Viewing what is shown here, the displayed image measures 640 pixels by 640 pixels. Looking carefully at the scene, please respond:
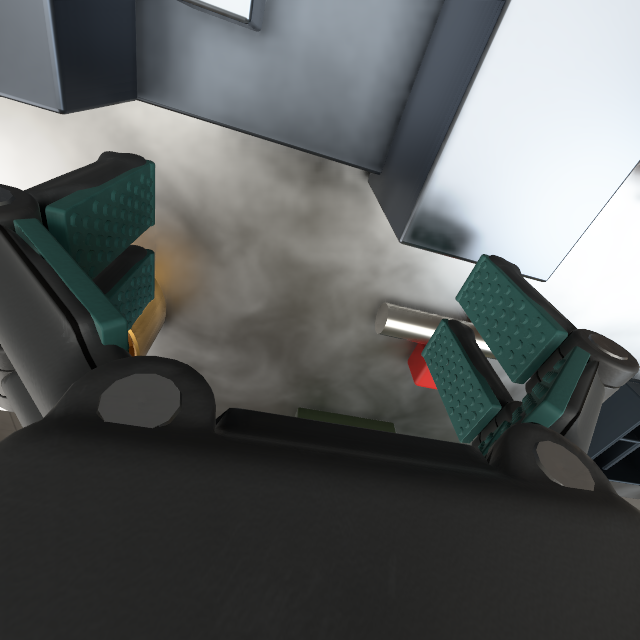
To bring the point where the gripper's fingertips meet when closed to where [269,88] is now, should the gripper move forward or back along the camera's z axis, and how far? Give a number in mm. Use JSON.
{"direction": "forward", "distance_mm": 29}

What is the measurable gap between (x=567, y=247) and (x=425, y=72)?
0.094 meters

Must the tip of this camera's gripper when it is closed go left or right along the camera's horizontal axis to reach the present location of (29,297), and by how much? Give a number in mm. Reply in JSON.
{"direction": "left", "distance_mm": 41}

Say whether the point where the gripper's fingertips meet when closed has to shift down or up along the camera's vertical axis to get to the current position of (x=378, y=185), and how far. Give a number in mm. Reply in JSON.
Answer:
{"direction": "up", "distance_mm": 54}

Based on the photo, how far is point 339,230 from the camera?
0.224 meters

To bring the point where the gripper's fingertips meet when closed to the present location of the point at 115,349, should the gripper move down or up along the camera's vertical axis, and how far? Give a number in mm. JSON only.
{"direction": "down", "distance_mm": 21}

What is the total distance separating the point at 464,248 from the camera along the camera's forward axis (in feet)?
0.447

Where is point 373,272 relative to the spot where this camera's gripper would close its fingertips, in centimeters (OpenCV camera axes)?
(4.0, -1.7, 11.5)

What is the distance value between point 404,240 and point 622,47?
0.081 meters

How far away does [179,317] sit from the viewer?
262 mm

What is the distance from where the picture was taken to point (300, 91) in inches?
6.21

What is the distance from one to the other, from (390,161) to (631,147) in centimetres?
9.0

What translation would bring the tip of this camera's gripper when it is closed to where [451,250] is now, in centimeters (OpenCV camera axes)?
(5.5, -1.1, 0.8)

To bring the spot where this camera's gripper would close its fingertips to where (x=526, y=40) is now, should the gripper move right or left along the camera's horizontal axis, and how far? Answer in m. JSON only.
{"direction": "right", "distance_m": 0.061}

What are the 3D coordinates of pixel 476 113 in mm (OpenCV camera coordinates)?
(50, -65, 109)

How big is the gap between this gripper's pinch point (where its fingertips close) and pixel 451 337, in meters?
0.058

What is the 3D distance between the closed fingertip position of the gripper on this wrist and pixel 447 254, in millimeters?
55

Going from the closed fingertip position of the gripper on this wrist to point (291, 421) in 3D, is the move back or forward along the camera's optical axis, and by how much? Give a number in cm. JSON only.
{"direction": "back", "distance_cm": 8.2}

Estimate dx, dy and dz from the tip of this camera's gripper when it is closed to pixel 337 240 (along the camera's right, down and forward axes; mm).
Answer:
(14, -36, 100)

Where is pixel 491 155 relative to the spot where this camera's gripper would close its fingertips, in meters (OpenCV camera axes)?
(0.060, -0.039, -0.012)
